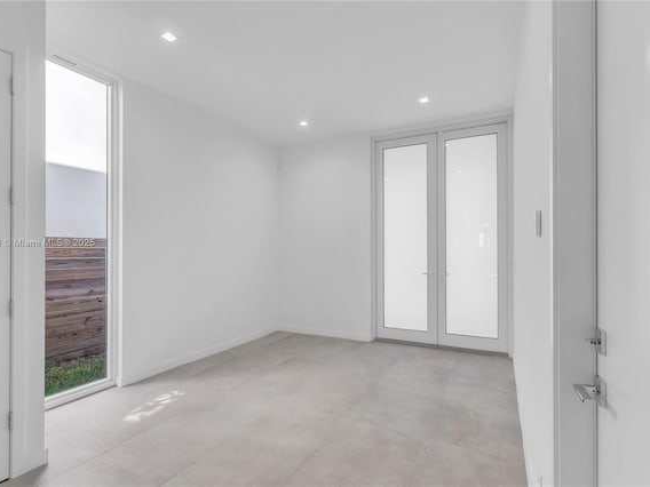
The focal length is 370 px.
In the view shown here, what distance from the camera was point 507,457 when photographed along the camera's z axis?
236 centimetres

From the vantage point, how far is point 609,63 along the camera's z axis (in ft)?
3.15

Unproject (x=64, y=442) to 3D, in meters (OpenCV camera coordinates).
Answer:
(-1.78, 1.37, 2.49)

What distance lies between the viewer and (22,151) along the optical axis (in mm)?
2131

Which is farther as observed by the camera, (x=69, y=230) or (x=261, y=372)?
(x=261, y=372)

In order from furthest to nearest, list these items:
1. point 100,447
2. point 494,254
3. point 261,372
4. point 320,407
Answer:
point 494,254, point 261,372, point 320,407, point 100,447

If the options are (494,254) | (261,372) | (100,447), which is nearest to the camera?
(100,447)

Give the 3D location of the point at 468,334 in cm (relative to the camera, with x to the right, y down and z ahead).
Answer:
(187, 119, 489)

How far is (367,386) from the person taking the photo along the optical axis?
3.57 m

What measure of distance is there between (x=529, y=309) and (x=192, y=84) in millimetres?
3616

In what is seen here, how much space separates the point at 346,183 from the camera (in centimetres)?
555

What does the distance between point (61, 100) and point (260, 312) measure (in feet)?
11.8

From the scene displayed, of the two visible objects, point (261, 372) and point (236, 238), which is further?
point (236, 238)

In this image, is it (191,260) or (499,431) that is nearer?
(499,431)

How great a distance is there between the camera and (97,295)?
352 cm

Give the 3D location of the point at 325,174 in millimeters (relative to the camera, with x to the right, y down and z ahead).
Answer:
(3, -1066, 5709)

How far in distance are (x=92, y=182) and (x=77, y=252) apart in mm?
677

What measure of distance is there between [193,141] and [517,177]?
3490 mm

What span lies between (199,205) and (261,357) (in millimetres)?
2010

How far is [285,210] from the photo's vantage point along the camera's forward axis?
605 centimetres

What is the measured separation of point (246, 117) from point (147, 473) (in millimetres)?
3975

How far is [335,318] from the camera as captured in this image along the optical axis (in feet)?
18.4

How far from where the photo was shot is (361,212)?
5.45 meters
